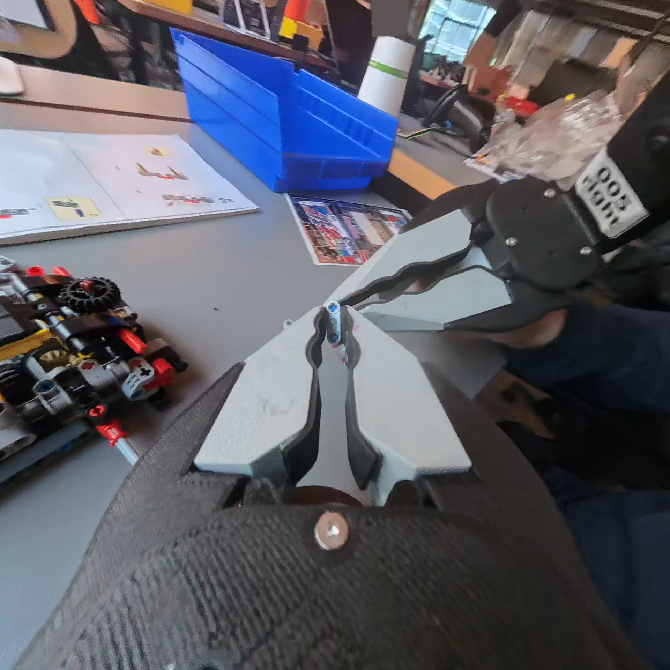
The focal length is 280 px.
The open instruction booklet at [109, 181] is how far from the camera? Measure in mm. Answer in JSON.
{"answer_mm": 280}
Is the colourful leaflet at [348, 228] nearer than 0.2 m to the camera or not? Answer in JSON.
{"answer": false}
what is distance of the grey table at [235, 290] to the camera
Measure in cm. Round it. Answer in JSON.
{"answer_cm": 23}
